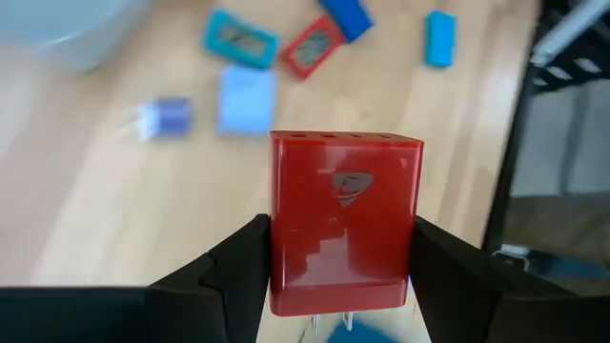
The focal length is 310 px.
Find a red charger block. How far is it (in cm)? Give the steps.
Position in the image: (344, 221)
Endpoints: (272, 223), (413, 224)
Apparent size = √((413 − 272)² + (224 − 223)²) = 141 px
Physical size ≈ 4.3 cm
Depth = focal length × physical size ÷ apparent size = 310 × 4.3 ÷ 141 = 9.5 cm
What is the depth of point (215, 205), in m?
0.287
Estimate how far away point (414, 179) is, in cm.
9.4
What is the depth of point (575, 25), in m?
0.441
